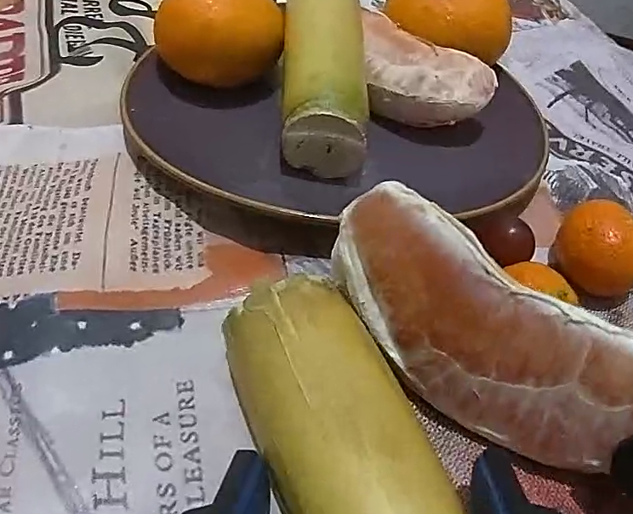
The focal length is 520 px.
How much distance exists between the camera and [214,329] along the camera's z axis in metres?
0.15

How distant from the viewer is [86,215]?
0.18 m

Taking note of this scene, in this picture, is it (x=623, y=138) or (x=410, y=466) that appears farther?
(x=623, y=138)

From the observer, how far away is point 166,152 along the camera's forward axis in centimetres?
18.5

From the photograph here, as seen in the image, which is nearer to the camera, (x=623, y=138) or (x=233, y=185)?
(x=233, y=185)

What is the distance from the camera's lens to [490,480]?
9.4 centimetres

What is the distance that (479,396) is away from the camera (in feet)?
0.41

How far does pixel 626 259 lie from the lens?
0.539 feet

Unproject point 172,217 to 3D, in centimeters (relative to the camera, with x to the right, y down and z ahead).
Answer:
(-5.2, -1.5, 18.3)

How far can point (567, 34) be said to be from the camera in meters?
0.38

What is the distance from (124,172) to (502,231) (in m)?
0.14

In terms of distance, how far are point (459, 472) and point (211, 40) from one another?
0.19 meters

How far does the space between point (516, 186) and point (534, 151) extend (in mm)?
34

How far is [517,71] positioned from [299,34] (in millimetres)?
153

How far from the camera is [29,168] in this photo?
0.19m

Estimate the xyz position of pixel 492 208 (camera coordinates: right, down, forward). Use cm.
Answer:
(6.3, -1.8, 18.1)

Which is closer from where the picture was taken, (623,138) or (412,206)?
(412,206)

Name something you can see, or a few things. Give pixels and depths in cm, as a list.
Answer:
- dark plate [219, 149]: 20.7 cm
- peeled pomelo wedge [509, 336]: 11.6 cm
